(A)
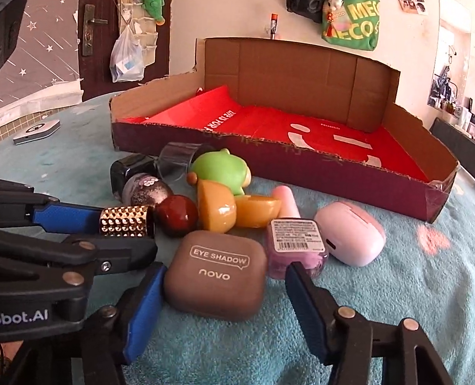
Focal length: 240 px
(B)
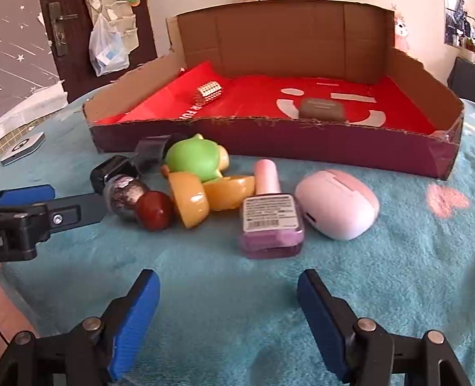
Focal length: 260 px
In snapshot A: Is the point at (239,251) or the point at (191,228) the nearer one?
The point at (239,251).
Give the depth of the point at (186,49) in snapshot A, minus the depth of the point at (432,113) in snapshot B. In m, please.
1.153m.
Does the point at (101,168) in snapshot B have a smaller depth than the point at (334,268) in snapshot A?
No.
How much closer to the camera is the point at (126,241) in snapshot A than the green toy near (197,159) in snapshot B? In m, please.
0.071m.
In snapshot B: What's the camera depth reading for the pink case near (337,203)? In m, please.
0.136m.
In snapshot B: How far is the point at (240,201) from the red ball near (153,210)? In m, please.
0.054m.
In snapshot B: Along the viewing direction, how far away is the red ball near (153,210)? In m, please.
0.153m.
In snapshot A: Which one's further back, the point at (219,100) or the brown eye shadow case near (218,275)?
The point at (219,100).
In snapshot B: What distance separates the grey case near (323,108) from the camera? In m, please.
0.237m.
